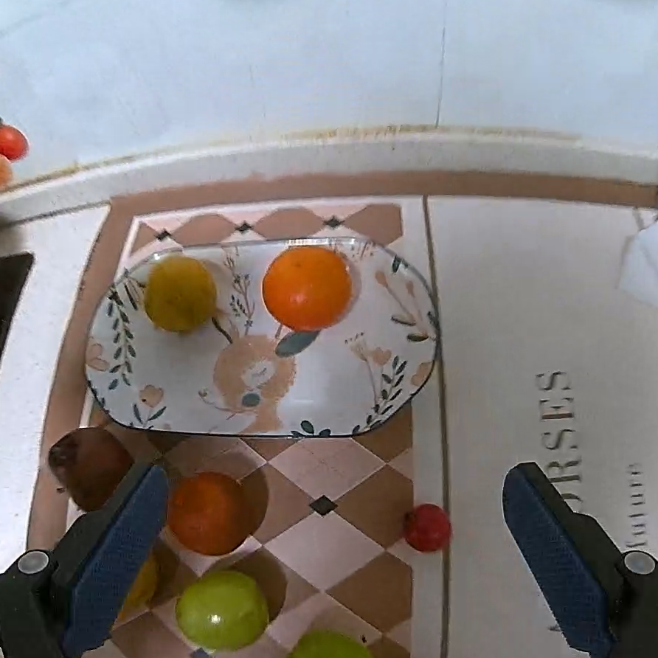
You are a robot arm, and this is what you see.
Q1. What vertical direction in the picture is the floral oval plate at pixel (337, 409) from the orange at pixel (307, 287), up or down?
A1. down

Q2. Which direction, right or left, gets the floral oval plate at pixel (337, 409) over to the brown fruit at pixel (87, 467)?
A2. left

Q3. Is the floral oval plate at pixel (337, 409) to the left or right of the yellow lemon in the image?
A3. right

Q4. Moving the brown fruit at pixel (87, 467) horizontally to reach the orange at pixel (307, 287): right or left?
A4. right

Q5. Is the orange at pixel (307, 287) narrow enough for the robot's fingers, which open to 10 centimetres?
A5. yes

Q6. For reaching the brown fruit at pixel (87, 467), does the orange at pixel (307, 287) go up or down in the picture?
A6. down

